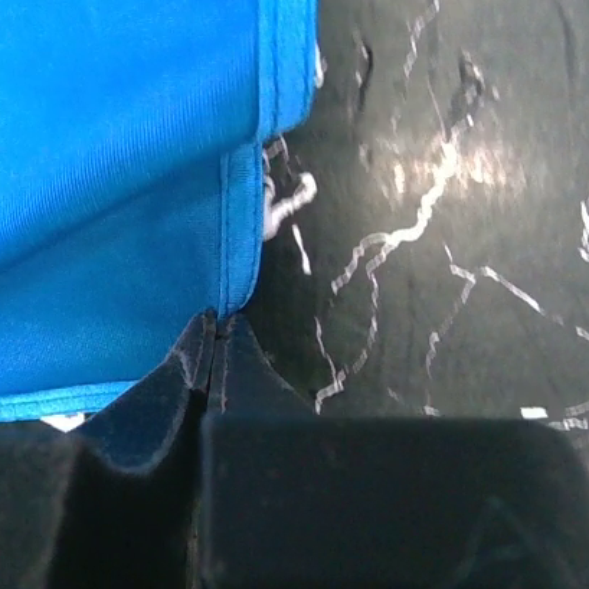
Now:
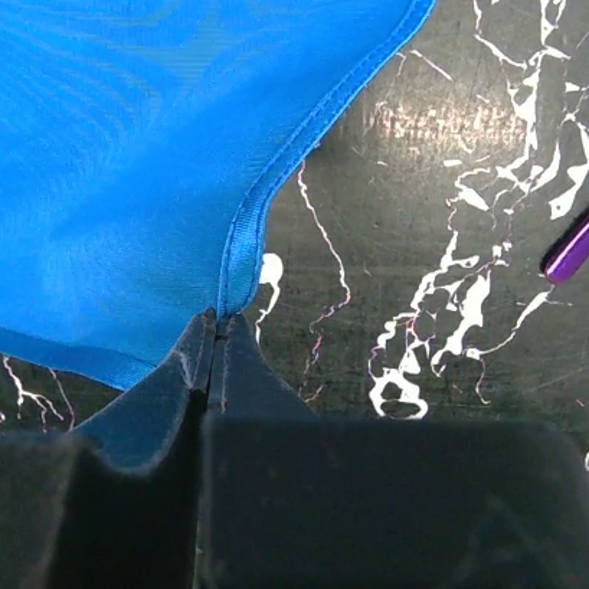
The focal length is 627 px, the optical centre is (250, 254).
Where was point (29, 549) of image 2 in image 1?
on the gripper
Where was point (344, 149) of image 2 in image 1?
[379, 394]
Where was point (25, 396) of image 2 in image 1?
out of view
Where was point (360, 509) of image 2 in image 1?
on the gripper
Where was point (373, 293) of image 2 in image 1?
hidden
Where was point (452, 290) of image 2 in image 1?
hidden
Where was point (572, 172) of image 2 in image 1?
out of view
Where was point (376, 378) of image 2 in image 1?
out of view
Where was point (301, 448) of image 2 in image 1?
on the gripper
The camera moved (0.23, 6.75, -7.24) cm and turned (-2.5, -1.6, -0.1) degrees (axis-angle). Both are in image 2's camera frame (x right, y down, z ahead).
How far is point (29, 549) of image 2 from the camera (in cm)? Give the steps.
In image 1: it moves with the camera, so can't triangulate
Depth by eye ≈ 3.5 cm
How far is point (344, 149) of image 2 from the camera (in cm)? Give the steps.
In image 1: (379, 394)
Lens distortion: small
Corrected for the turn = (379, 394) rotated by (2.5, 1.6, 0.1) degrees = (396, 367)
Disparity in y = 367 - 149 = 218 px
Pixels from centre = 367 - 254 = 113 px
Depth = (focal length * move down - pixels from centre * move ahead) / disparity = (627 * 6.75 - 113 * (-7.24)) / 218 = (4232.25 - (-818.12)) / 218 = 5050.37 / 218 = 23.2 cm
